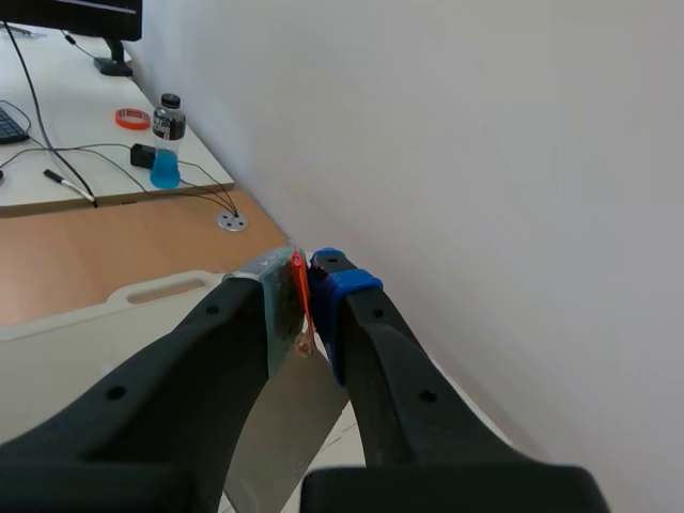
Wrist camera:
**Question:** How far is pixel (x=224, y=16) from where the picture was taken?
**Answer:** 40.1 inches

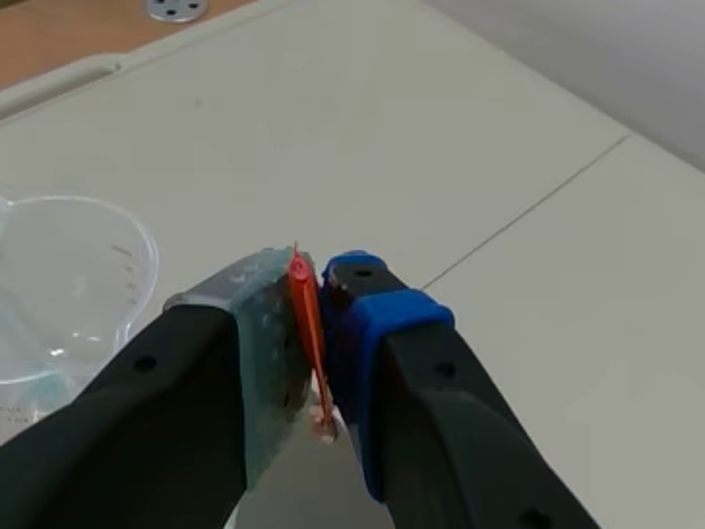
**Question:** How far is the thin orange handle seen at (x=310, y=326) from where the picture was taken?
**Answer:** 4.7 inches

